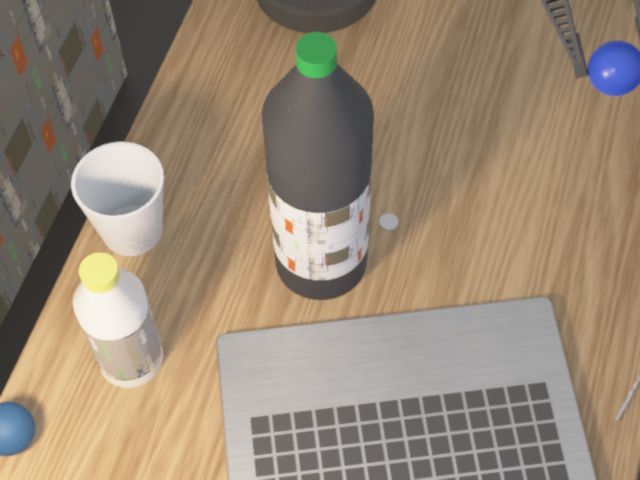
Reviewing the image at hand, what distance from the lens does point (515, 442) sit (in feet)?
3.236

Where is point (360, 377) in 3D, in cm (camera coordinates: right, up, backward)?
(3.6, -12.3, -102.0)

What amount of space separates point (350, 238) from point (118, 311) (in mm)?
209

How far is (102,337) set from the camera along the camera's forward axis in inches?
37.10

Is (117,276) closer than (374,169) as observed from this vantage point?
Yes

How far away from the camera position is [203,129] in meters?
1.175

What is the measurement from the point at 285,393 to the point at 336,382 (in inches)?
1.83

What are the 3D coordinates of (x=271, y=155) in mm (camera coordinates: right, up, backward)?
(-38, 67, -903)

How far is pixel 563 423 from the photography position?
39.20 inches

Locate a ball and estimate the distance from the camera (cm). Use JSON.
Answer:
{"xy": [615, 68], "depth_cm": 86.4}

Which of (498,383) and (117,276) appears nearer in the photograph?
(117,276)

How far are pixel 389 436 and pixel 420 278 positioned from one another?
0.167 metres

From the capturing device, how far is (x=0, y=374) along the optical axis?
1.787m

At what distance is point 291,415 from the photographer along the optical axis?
100.3 cm

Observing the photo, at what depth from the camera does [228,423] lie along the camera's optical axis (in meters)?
1.000

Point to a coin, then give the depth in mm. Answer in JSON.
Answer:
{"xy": [388, 221], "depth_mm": 1114}

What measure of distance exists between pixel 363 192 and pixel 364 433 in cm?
21.2

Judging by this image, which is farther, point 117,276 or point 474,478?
point 474,478

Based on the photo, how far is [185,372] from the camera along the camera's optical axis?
3.404 ft
